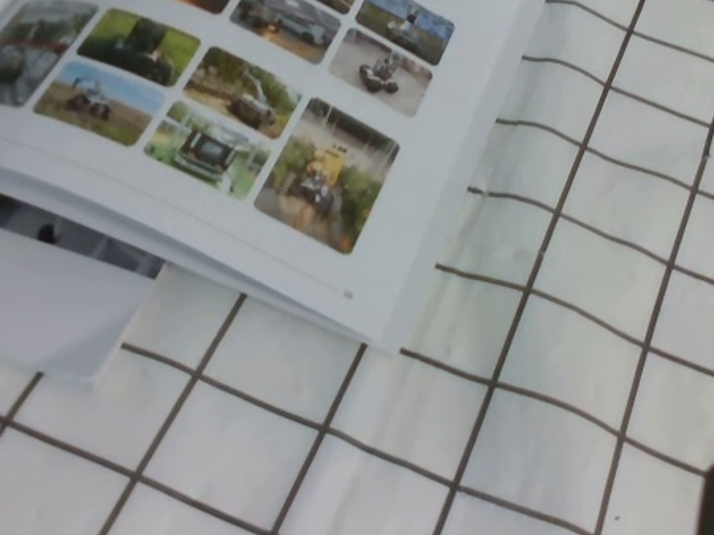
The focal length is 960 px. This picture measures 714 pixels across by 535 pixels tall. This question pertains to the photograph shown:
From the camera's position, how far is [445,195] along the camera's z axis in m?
0.379

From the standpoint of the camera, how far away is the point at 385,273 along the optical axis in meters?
0.354

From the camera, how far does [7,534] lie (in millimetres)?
298

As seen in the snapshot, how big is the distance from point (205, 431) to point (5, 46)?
17.6cm

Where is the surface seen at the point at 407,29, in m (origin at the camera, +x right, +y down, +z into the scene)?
(0.022, -0.102, 0.414)

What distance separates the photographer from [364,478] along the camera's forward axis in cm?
31.5

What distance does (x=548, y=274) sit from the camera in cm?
36.2

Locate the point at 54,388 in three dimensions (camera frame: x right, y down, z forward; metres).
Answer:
(-0.100, 0.040, 0.324)

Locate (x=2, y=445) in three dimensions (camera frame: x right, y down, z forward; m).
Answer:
(-0.113, 0.057, 0.313)

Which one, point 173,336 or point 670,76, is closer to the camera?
point 173,336

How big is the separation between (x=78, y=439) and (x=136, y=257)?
7.0cm

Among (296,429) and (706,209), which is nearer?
(296,429)

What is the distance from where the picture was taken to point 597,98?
0.414m

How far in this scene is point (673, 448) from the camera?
0.328 metres

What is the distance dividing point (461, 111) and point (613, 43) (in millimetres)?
88

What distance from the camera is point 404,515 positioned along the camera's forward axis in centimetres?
30.9

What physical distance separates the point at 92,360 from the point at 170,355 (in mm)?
26

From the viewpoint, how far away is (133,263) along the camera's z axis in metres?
0.351

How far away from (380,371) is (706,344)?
0.122m

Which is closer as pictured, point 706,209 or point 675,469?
point 675,469

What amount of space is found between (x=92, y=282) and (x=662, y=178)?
8.99 inches
